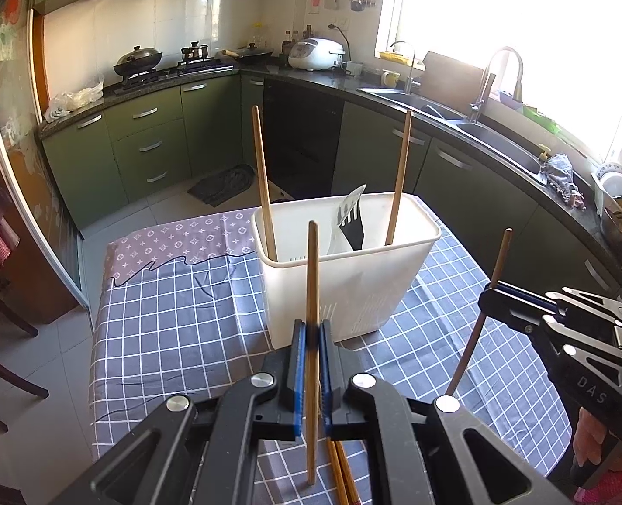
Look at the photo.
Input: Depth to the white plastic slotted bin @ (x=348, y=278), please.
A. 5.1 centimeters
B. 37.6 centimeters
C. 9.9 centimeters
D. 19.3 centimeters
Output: D. 19.3 centimeters
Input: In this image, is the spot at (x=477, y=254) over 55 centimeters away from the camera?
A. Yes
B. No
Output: A. Yes
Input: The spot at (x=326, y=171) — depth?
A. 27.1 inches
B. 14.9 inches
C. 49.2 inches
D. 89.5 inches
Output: C. 49.2 inches
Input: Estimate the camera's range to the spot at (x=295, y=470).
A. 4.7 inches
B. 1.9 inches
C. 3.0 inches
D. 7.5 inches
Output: D. 7.5 inches
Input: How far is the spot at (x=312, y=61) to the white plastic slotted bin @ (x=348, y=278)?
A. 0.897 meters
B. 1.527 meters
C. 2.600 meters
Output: B. 1.527 meters
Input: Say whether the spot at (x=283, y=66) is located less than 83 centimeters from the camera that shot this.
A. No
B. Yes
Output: A. No
